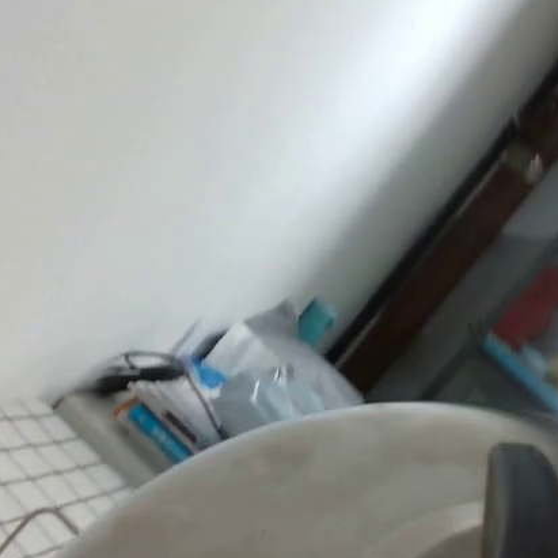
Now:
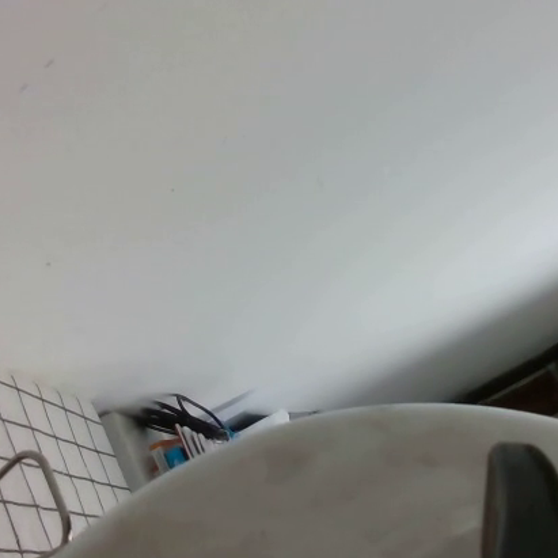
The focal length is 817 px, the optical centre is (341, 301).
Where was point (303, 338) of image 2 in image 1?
[212, 258]
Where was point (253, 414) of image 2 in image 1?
[213, 335]
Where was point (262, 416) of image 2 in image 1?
[221, 333]
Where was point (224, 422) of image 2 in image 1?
[186, 357]
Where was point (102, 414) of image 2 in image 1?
[56, 404]
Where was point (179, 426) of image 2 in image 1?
[133, 383]
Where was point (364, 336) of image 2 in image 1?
[276, 228]
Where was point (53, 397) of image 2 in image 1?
out of view
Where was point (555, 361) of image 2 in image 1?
[502, 156]
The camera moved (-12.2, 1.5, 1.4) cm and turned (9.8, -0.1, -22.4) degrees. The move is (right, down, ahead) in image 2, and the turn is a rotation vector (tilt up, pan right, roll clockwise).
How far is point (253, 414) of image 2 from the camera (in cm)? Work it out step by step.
In image 1: (213, 335)
Lens distortion: small
Without the rotation = (213, 335) rotated by (-9.8, 0.1, 22.4) degrees = (182, 421)
Shift in x = 182 − 253 = -71 px
Pixels from centre = 182 − 341 = -159 px
Depth = (focal length × move right − pixels from centre × move ahead) / shift = (817 × (-12.2) − (-159) × 1.4) / (-71) = (-9967.4 − (-222.6)) / (-71) = -9744.8 / (-71) = 137.3 cm
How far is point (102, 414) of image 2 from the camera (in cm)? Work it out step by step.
In image 1: (56, 404)
Lens distortion: small
Without the rotation = (56, 404) rotated by (-9.8, 0.1, 22.4) degrees = (5, 425)
Shift in x = 5 − 102 = -97 px
Pixels from centre = 5 − 341 = -336 px
Depth = (focal length × move right − pixels from centre × move ahead) / shift = (817 × (-12.2) − (-336) × 1.4) / (-97) = (-9967.4 − (-470.4)) / (-97) = -9497 / (-97) = 97.9 cm
